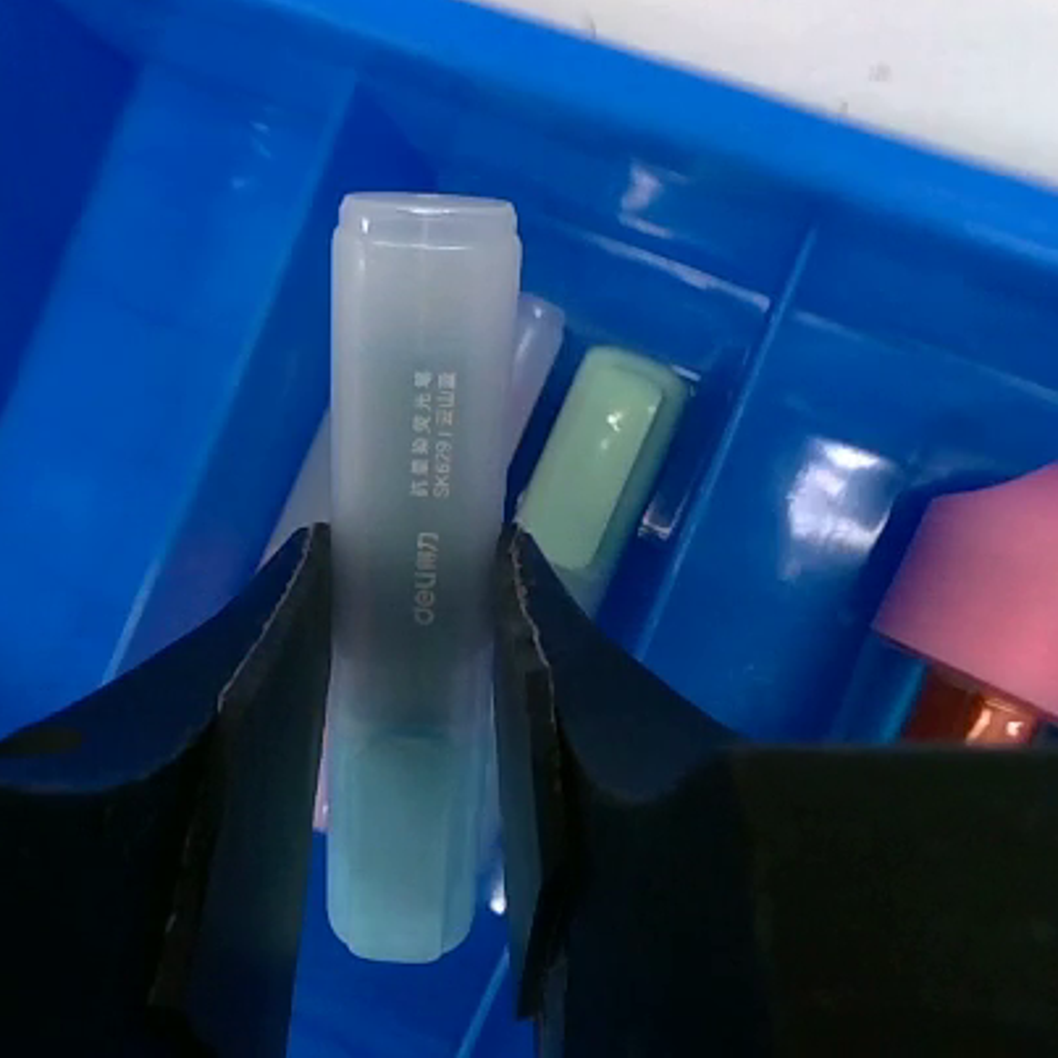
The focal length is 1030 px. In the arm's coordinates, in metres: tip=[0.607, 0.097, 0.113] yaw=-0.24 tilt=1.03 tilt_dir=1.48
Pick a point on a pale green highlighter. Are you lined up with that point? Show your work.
Pale green highlighter: pixel (597, 455)
Spot straight below the gripper: (416, 557)
Error right in the image ≈ 0.020 m
Error up in the image ≈ 0.021 m
Image right, in the arm's axes = (cos(yaw), sin(yaw)) = (cos(-0.24), sin(-0.24)) = (0.971, -0.238)
Image up, in the arm's axes = (-sin(yaw), cos(yaw)) = (0.238, 0.971)
Move = error right × image right + error up × image up = 0.020 × (0.971, -0.238) + 0.021 × (0.238, 0.971) = (0.024, 0.016) m
New position = tip + move = (0.607, 0.097) + (0.024, 0.016) = (0.631, 0.113) m
Distance to move = √(0.024² + 0.016²) = 0.029 m
Lined up (within 0.02 m)? 0.029 ≥ 0.02, so no
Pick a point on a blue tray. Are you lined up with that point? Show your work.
Blue tray: pixel (14, 195)
Spot straight below the gripper: (416, 557)
Error right in the image ≈ -0.110 m
Error up in the image ≈ 0.082 m
Image right, in the arm's axes = (cos(yaw), sin(yaw)) = (cos(-0.24), sin(-0.24)) = (0.971, -0.238)
Image up, in the arm's axes = (-sin(yaw), cos(yaw)) = (0.238, 0.971)
Move = error right × image right + error up × image up = -0.110 × (0.971, -0.238) + 0.082 × (0.238, 0.971) = (-0.087, 0.106) m
New position = tip + move = (0.607, 0.097) + (-0.087, 0.106) = (0.520, 0.203) m
Distance to move = √((-0.087)² + 0.106²) = 0.137 m
Lined up (within 0.02 m)? 0.137 ≥ 0.02, so no
